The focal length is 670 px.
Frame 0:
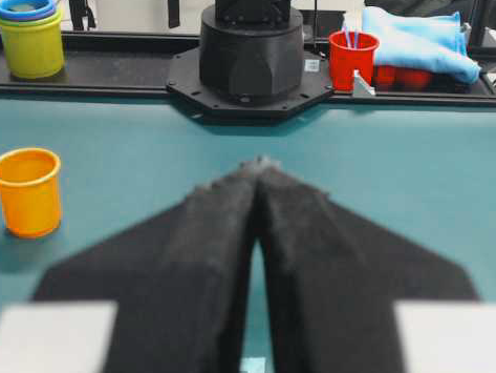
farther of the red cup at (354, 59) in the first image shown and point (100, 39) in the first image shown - Point (100, 39) in the first image shown.
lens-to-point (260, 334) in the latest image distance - 50.9 cm.
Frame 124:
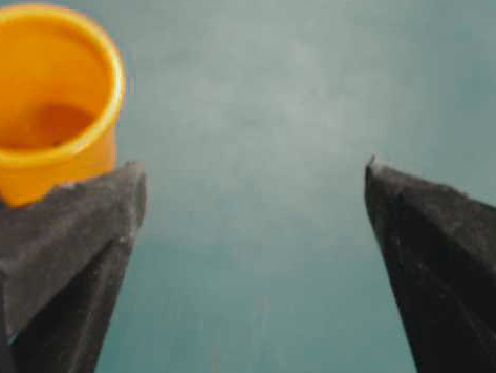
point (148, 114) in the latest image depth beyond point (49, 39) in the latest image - 4.8 cm.
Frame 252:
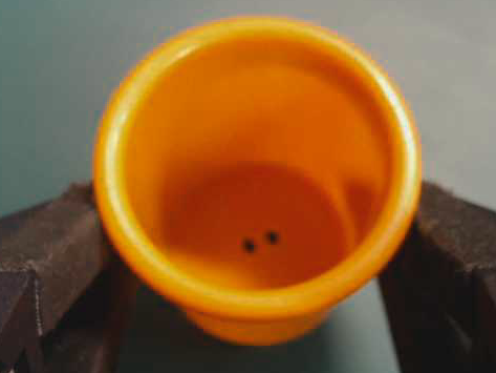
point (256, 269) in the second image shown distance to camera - 26.8 cm.
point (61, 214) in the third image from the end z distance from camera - 62.8 cm.
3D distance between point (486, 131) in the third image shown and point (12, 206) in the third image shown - 13.7 cm.
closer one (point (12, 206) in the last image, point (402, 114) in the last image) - Point (402, 114) in the last image.
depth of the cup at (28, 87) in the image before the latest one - 25.9 cm.
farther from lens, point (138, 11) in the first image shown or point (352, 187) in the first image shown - Point (138, 11) in the first image shown.
